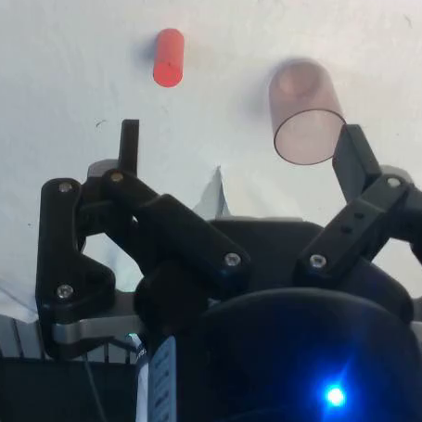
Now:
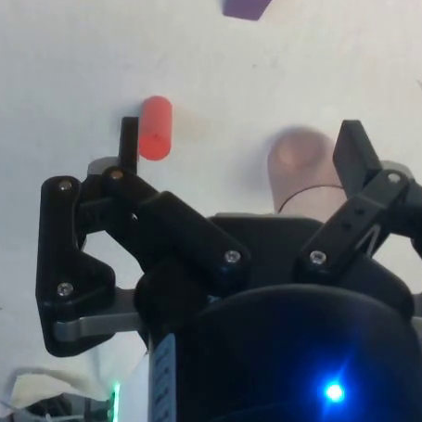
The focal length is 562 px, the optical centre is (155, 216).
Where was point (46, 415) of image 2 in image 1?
hidden
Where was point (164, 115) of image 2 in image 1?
[176, 47]
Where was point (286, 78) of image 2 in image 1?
[287, 12]
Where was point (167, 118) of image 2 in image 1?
[179, 49]
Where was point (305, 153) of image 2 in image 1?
[303, 82]
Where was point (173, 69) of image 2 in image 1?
[185, 3]
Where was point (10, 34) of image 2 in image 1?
out of view
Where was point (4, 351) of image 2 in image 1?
[31, 263]
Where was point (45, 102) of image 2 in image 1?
[70, 34]
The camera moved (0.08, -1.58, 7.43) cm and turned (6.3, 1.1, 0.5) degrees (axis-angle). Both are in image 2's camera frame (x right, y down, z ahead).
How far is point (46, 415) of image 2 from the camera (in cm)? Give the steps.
Same point in image 1: hidden, so can't triangulate
Depth by eye ≈ 85.9 cm
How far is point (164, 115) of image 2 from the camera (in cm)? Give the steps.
Same point in image 1: (176, 47)
Lens distortion: small
Without the rotation = (176, 47) rotated by (-6.3, -1.1, -0.5) degrees = (164, 112)
Disparity in y = 112 - 115 = -3 px, too small to triangulate
Depth by eye ≈ 48.7 cm
